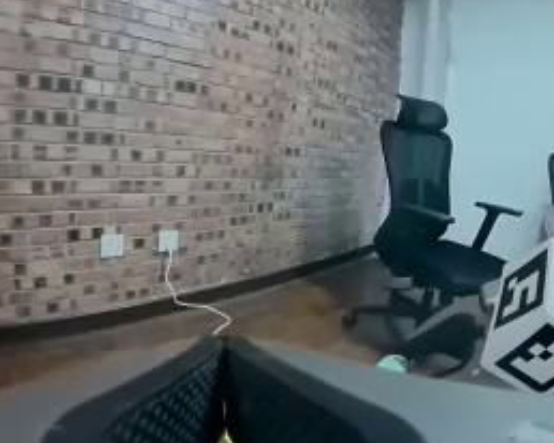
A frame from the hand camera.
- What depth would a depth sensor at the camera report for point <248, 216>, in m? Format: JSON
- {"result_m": 1.68}
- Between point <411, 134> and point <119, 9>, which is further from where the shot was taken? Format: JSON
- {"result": "point <411, 134>"}
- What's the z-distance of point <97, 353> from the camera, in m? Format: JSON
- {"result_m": 1.09}
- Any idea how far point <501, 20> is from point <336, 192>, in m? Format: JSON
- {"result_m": 1.73}
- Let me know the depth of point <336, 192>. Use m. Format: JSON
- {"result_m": 2.21}
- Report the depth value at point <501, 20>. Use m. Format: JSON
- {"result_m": 1.85}
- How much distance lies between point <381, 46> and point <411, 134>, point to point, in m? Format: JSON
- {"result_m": 1.08}
